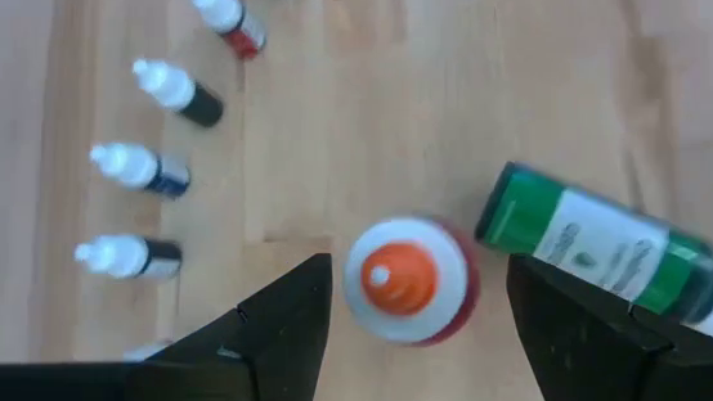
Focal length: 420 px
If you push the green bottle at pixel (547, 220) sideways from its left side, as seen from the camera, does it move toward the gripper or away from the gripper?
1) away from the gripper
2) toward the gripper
1
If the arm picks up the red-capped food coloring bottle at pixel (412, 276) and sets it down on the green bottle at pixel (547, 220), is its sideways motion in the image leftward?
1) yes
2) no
2
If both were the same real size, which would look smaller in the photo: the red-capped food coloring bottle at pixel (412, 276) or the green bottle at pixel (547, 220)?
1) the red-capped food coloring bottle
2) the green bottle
2
